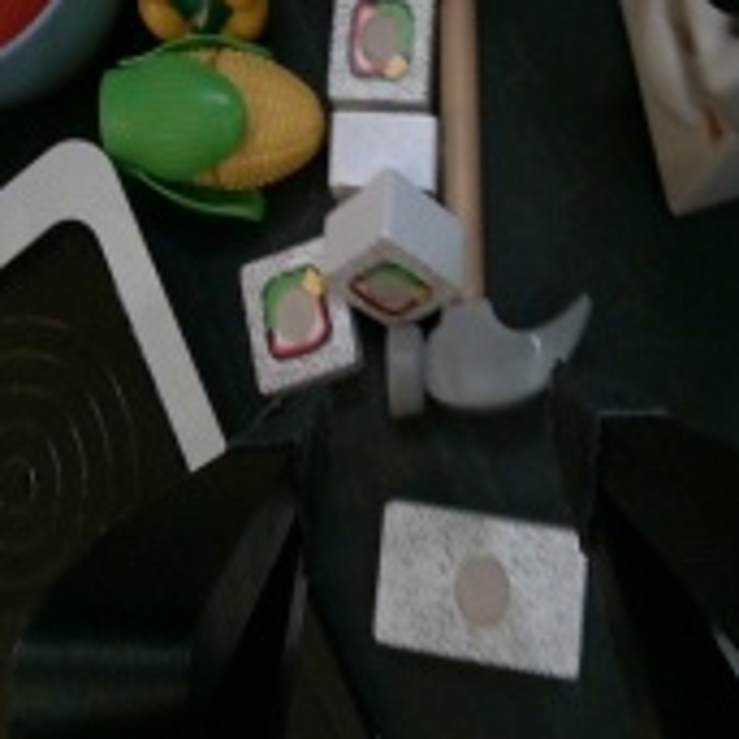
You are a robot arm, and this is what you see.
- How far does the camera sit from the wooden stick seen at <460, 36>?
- The wooden stick seen at <460, 36> sits about 25.7 cm away.
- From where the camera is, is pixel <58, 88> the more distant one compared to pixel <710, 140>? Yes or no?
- Yes.
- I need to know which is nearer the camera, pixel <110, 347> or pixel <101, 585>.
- The nearer one is pixel <101, 585>.
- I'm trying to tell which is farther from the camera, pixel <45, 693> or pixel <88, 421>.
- Pixel <88, 421> lies farther out.
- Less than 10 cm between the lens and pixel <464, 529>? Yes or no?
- No.
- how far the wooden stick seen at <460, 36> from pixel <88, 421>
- Just about 17.6 cm.
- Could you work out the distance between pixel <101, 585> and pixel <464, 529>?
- Best guess: 17.1 cm.
